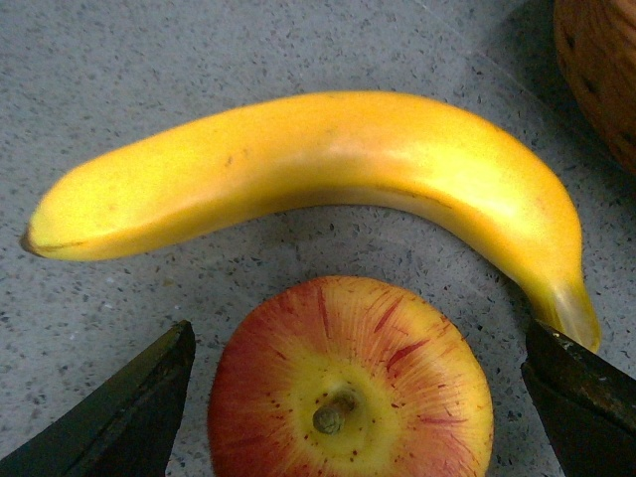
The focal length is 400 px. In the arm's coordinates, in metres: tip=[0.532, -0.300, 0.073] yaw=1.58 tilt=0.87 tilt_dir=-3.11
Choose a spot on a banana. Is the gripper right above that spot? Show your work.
Banana: at (328, 168)
Going straight down, the gripper lands at: (352, 327)
Gap right in the image ≈ -0.007 m
Gap up in the image ≈ 0.049 m
Image right, in the arm's axes = (cos(yaw), sin(yaw)) = (cos(1.58), sin(1.58)) = (-0.009, 1.000)
Image up, in the arm's axes = (-sin(yaw), cos(yaw)) = (-1.000, -0.009)
Move = gap right × image right + gap up × image up = -0.007 × (-0.009, 1.000) + 0.049 × (-1.000, -0.009) = (-0.049, -0.007) m
Target = tip + move = (0.532, -0.300) + (-0.049, -0.007) = (0.483, -0.307) m
Length of the move = √((-0.049)² + (-0.007)²) = 0.049 m
Lined up (within 0.02 m)? 0.049 ≥ 0.02, so no
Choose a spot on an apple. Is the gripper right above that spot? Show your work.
Apple: at (351, 388)
Going straight down, the gripper lands at: (352, 327)
Gap right in the image ≈ -0.001 m
Gap up in the image ≈ -0.015 m
Image right, in the arm's axes = (cos(yaw), sin(yaw)) = (cos(1.58), sin(1.58)) = (-0.009, 1.000)
Image up, in the arm's axes = (-sin(yaw), cos(yaw)) = (-1.000, -0.009)
Move = gap right × image right + gap up × image up = -0.001 × (-0.009, 1.000) + (-0.015) × (-1.000, -0.009) = (0.015, -0.001) m
Target = tip + move = (0.532, -0.300) + (0.015, -0.001) = (0.547, -0.301) m
Length of the move = √(0.015² + (-0.001)²) = 0.015 m
Lined up (within 0.02 m)? 0.015 < 0.02, so yes
